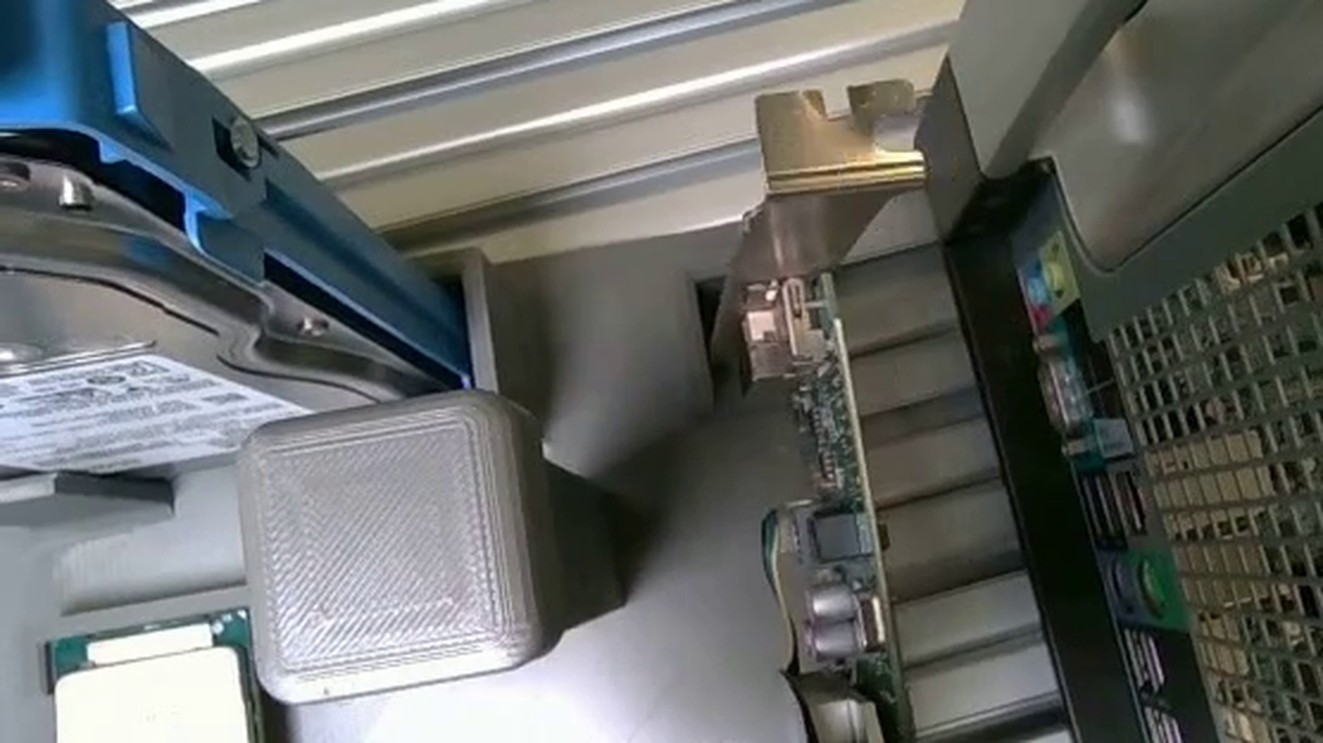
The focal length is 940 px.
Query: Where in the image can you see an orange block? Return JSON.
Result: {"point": null}
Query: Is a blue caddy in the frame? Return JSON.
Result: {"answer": true}
